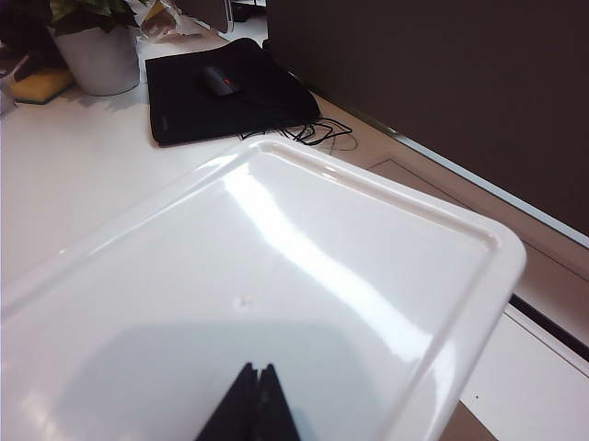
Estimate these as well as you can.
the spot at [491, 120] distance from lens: 0.504 m
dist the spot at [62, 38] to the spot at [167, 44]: 0.327 m
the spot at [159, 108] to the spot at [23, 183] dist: 0.244 m
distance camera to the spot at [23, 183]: 0.616 m
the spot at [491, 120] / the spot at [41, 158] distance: 0.659 m
